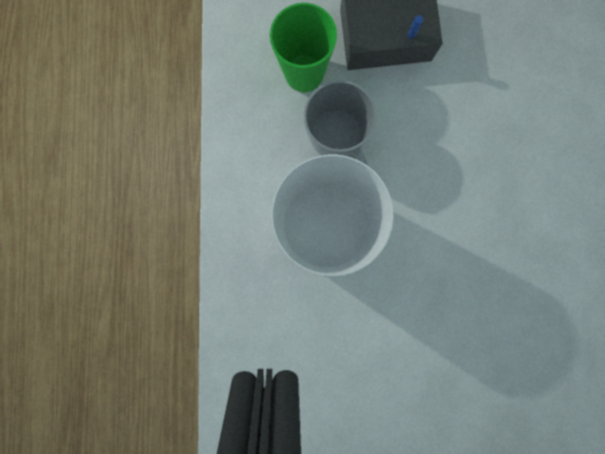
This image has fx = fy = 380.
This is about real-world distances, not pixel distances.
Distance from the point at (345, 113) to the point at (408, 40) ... 12.3 centimetres
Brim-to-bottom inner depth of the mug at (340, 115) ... 7.0 centimetres
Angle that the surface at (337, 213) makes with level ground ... 0°
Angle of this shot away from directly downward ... 4°
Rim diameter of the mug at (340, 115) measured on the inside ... 8.4 centimetres
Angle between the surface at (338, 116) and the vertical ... 90°
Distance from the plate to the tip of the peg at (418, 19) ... 3.4 centimetres
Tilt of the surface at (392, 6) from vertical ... 90°
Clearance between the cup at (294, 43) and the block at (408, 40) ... 2.8 centimetres
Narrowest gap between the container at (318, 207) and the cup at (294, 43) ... 12.0 centimetres
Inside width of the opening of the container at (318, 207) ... 12.3 centimetres
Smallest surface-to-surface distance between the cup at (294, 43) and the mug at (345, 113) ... 2.0 centimetres
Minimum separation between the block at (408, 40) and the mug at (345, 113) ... 5.5 centimetres
